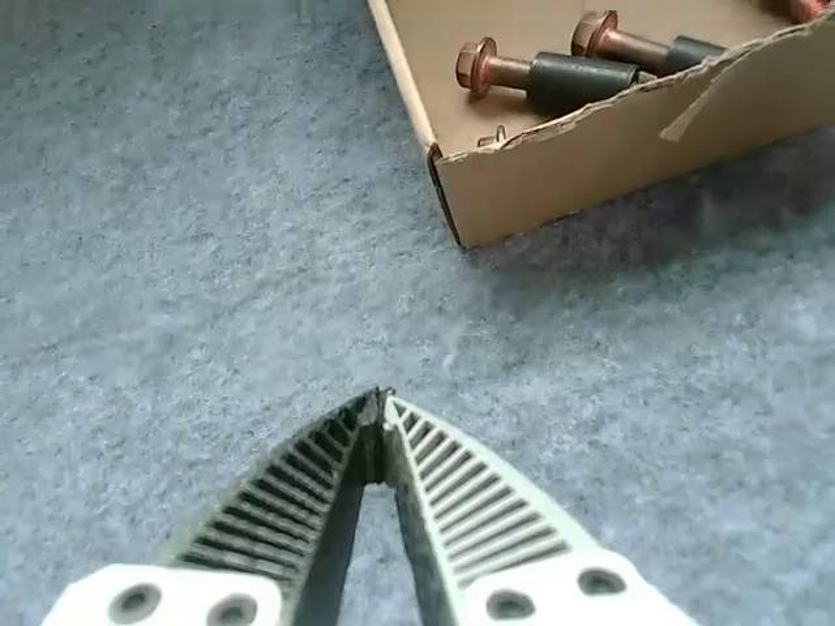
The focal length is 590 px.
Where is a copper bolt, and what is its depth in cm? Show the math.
Location: (479, 68)
Edges: (457, 73), (521, 60)
Size in pixels = sqrt((521 - 457)^2 + (73 - 60)^2) = 65 px
Actual size ≈ 2.3 cm
Depth = focal length * actual size / size in pixels = 590 * 2.3 / 65 = 20.9 cm
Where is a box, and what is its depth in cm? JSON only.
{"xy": [766, 91], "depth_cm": 16.4}
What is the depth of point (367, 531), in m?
0.169
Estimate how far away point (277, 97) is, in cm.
25.7
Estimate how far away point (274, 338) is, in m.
0.204
